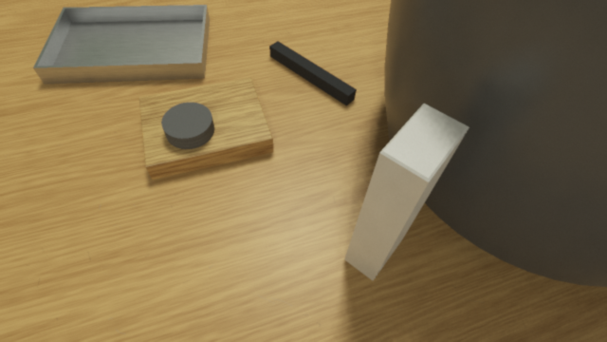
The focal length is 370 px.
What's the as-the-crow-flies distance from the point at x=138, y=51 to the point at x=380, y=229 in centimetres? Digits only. 25
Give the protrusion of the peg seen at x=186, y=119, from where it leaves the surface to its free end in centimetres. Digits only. 1
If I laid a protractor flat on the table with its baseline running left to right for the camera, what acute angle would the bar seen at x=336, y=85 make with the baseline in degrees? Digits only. 43
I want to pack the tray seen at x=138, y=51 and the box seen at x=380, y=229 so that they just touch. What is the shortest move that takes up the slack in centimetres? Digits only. 17
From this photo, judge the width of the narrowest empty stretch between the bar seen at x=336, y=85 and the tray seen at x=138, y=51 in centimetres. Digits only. 5
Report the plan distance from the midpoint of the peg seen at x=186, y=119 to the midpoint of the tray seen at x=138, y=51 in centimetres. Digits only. 12
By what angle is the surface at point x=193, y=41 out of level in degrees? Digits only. 0
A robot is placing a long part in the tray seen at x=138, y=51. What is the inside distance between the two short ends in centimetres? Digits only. 11
